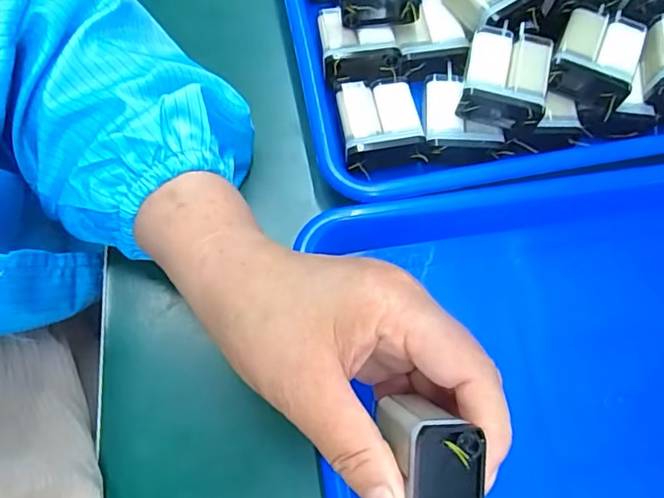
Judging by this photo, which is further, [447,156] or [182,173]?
[447,156]

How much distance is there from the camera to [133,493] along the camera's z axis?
0.272 meters

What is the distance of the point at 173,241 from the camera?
8.85 inches

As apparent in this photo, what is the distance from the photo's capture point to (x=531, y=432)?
0.279 metres

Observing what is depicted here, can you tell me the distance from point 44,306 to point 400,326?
7.10 inches

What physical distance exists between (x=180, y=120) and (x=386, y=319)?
0.140 metres

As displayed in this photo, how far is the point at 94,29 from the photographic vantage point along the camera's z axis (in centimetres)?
26.8

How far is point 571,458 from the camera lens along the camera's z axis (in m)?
0.275

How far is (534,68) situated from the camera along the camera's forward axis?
0.306 meters

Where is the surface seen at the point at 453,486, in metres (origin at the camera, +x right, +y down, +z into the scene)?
(0.041, 0.079, 0.173)

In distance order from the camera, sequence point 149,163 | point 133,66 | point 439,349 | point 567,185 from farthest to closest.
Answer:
point 567,185 > point 133,66 > point 149,163 > point 439,349

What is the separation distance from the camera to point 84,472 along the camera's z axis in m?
0.243

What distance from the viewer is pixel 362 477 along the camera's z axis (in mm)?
180

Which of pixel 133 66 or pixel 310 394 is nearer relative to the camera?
pixel 310 394

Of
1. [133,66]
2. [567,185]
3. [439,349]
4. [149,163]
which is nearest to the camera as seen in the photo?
[439,349]

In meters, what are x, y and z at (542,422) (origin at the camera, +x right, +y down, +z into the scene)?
(0.113, 0.094, 0.281)

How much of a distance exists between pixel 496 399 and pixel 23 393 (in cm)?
21.4

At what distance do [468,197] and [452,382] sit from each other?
0.141 metres

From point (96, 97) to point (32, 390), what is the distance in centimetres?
14.5

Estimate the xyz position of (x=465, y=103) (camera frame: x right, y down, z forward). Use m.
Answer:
(0.076, -0.083, 0.303)

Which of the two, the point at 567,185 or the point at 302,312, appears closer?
the point at 302,312

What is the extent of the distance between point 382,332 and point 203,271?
0.260ft

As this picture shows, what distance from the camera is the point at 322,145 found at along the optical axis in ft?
1.009
